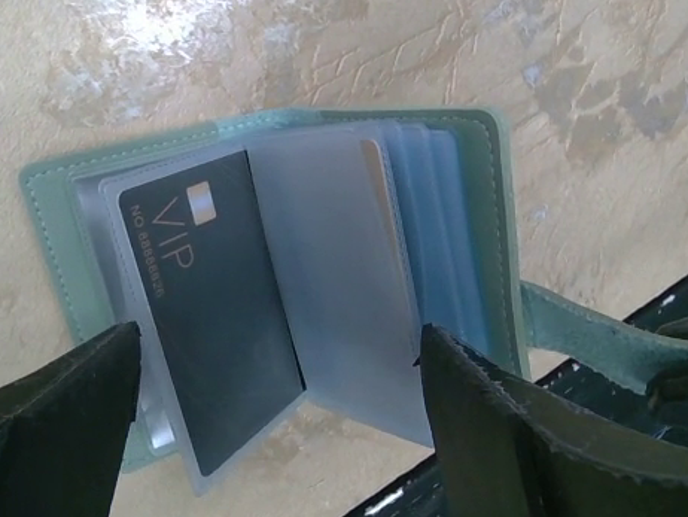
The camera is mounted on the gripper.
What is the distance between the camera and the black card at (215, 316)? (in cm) It's 16.8 cm away.
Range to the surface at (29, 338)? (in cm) 17.0 cm from the camera.
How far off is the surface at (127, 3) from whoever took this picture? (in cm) It's about 15.8 cm away.
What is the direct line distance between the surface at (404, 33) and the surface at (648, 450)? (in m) Looks like 0.155 m.
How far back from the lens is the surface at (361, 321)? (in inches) Close to 6.6 in.
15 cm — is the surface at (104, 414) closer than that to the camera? yes
